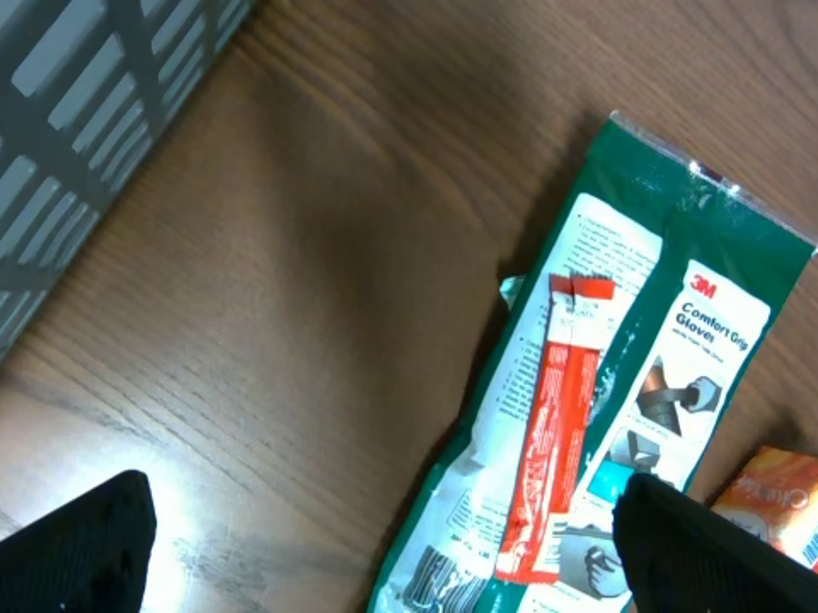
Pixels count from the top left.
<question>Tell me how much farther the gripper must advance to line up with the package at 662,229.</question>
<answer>19.4 centimeters.</answer>
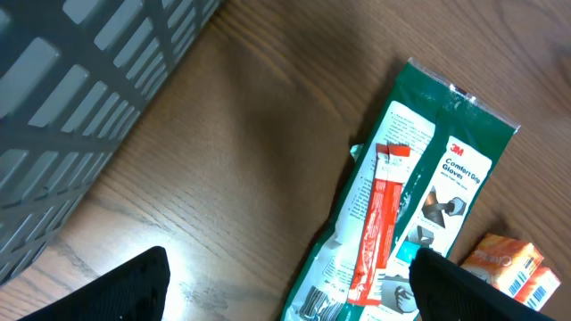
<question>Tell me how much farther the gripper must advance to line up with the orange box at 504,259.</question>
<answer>14.6 centimeters.</answer>
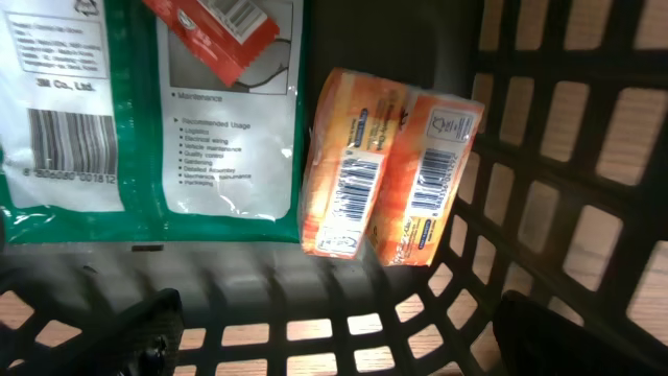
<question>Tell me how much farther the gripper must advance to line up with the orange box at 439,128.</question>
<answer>5.9 centimeters.</answer>
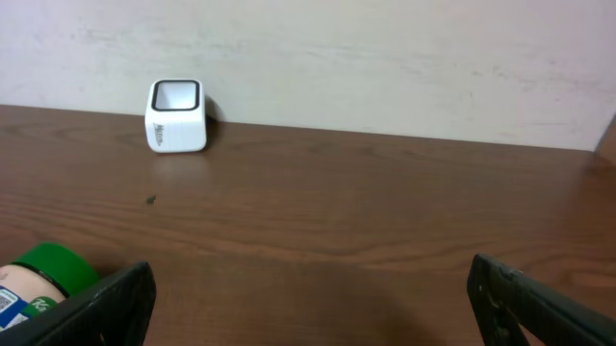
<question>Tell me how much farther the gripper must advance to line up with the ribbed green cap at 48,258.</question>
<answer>10.3 centimeters.</answer>
